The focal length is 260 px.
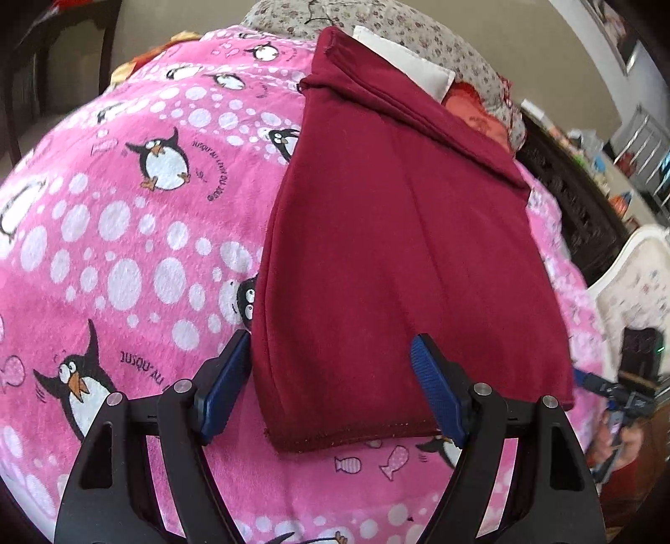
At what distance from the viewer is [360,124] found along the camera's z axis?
0.235m

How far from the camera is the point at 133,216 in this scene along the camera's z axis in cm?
10.3

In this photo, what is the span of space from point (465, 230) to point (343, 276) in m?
0.151

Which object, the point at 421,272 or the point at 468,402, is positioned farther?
the point at 421,272

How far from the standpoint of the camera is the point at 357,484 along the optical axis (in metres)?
0.094

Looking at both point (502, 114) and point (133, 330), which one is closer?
point (133, 330)

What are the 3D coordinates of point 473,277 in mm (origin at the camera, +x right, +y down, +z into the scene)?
(120, 3, 196)

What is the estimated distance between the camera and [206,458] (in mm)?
76

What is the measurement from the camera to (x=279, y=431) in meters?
0.089

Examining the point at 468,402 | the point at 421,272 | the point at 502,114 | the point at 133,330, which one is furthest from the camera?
the point at 502,114

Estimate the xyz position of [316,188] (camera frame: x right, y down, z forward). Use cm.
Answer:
(-1.1, -5.9, 17.1)

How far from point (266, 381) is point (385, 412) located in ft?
0.198

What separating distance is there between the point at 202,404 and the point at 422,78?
998 mm

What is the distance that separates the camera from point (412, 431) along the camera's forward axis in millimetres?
110

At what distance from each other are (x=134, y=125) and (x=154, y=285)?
128 mm

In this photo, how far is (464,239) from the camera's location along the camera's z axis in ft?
0.708

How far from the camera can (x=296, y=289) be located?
13.0 cm

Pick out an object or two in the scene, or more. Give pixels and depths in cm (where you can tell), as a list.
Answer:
- white chair (637, 276)
- pink penguin blanket (126, 251): 9.5 cm
- dark red garment (390, 251): 16.9 cm
